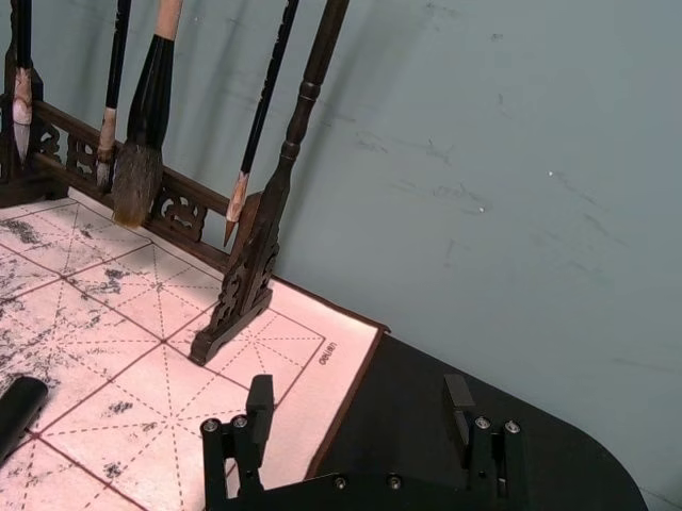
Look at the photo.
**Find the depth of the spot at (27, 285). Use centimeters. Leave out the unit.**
31

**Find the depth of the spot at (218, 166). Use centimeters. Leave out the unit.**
44

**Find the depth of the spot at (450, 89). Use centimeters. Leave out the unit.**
35

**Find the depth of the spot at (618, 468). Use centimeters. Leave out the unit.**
37

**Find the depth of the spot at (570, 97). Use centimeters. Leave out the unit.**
33

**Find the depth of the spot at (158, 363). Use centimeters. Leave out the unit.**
30

